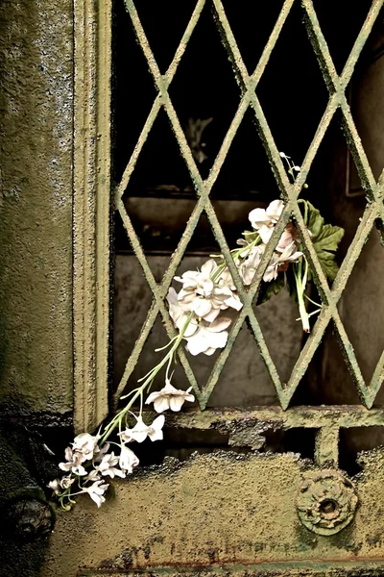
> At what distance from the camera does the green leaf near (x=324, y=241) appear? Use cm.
approx. 88.4 cm
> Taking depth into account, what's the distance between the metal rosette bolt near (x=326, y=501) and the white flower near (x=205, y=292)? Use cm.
approx. 24.1 cm
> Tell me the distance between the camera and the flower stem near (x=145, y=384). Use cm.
approx. 80.9 cm
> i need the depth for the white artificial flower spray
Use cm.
approx. 83.4 cm
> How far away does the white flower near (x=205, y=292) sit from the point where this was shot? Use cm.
approx. 81.9 cm
